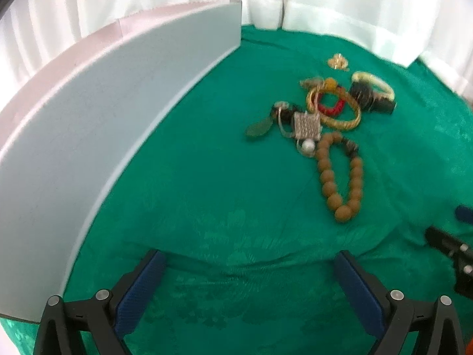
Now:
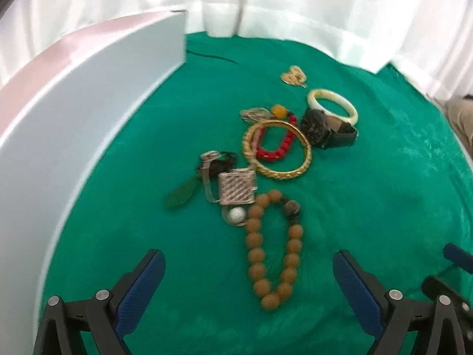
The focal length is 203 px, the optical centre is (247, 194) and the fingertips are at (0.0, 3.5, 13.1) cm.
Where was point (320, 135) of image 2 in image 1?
[366, 100]
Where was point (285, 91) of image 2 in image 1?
[332, 72]
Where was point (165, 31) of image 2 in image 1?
[223, 15]
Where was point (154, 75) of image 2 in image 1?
[216, 51]
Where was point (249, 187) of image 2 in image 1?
[317, 126]
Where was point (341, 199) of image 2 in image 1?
[388, 149]
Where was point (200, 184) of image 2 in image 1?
[274, 123]
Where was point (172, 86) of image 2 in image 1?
[233, 61]
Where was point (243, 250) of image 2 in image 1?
[316, 172]
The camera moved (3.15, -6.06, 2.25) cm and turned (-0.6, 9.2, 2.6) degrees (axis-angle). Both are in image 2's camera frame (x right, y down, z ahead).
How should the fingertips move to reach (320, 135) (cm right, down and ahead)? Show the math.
Match in image 1: (366, 100)
Lens distortion: too large to triangulate
Depth: about 18.9 cm
Right of the camera: about 7.3 cm
Down from the camera: about -5.9 cm
From the fingertips = (right, down, depth) - fingertips = (7.3, -5.9, 18.9) - (0.0, 3.5, 13.1) = (7.3, -9.4, 5.8) cm
Would the fingertips close on that exact spot? no
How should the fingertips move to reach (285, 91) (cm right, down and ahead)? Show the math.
Match in image 1: (332, 72)
Lens distortion: too large to triangulate
Depth: about 25.6 cm
Right of the camera: about 5.3 cm
Down from the camera: about -14.4 cm
From the fingertips = (right, down, depth) - fingertips = (5.3, -14.4, 25.6) - (0.0, 3.5, 13.1) = (5.3, -17.9, 12.5) cm
Would the fingertips close on that exact spot? no
